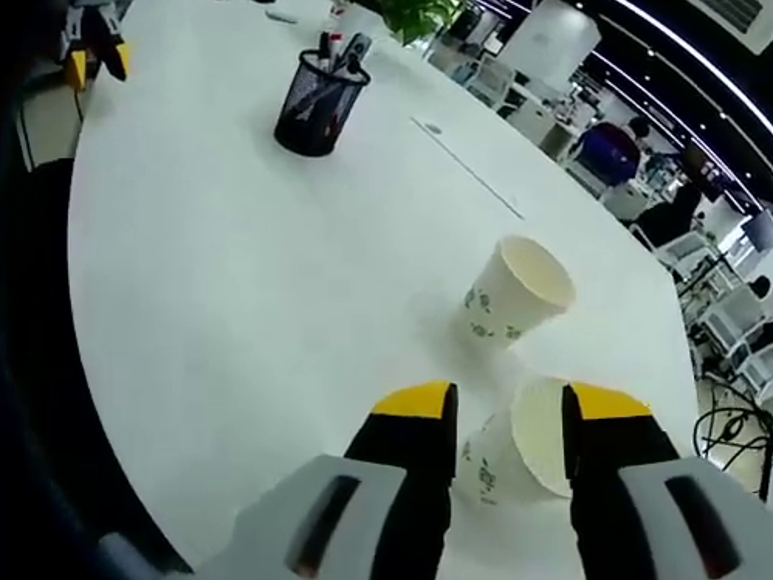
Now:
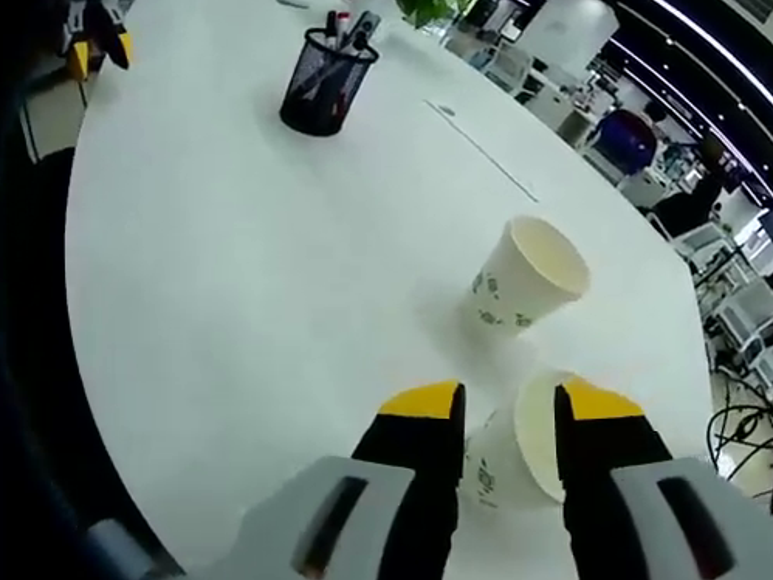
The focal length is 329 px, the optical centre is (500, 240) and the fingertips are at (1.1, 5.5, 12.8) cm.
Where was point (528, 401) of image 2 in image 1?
[525, 405]
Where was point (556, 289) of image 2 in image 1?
[544, 302]
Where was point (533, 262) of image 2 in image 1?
[522, 279]
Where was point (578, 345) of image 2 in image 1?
[565, 356]
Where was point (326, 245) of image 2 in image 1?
[323, 263]
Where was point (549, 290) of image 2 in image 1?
[537, 304]
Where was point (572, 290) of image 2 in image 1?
[558, 304]
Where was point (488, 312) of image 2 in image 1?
[480, 325]
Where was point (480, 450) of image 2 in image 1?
[481, 451]
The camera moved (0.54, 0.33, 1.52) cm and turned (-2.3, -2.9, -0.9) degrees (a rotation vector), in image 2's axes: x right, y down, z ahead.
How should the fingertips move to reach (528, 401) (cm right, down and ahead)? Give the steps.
In image 1: (525, 405)
Lens distortion: too large to triangulate
Depth by eye ≈ 13.0 cm
Right of the camera ≈ 1.2 cm
Down from the camera ≈ 7.0 cm
From the fingertips = (right, down, depth) - fingertips = (1.2, 7.0, 13.0) - (1.1, 5.5, 12.8) = (0.1, 1.5, 0.2) cm
Would the fingertips close on that exact spot? maybe
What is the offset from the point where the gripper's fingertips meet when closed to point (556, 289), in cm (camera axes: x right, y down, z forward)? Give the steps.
In image 1: (544, 302)
Lens distortion: small
Corrected for the turn = (544, 302) rotated by (2.3, 2.9, 0.9) degrees = (560, 290)
Shift in x = 560 - 556 = 4 px, too small to triangulate
Depth by eye ≈ 20.4 cm
Right of the camera = (x - centre x) * depth / focal length = (556 - 500) * 20.4 / 329 = 3.5 cm
Down from the camera = (y - centre y) * depth / focal length = (289 - 240) * 20.4 / 329 = 3.0 cm
From the fingertips = (right, down, depth) - fingertips = (3.5, 3.0, 20.4) - (1.1, 5.5, 12.8) = (2.4, -2.5, 7.6) cm
Would the fingertips close on that exact spot? no
